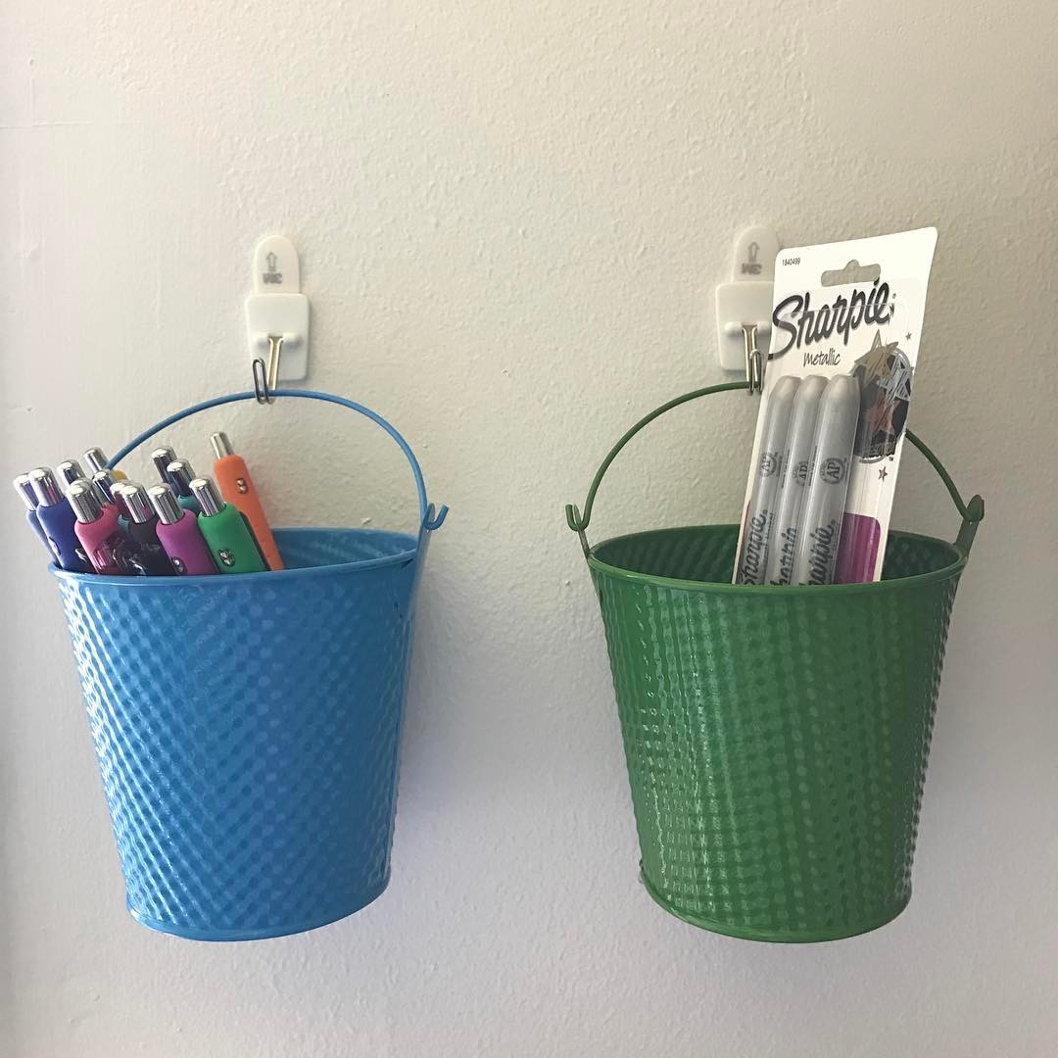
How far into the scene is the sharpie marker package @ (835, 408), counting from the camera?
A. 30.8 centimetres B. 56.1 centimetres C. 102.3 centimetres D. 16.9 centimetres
B.
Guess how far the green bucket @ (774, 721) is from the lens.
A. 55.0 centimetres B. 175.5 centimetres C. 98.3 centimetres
A.
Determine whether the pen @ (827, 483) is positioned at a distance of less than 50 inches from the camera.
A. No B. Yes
B.
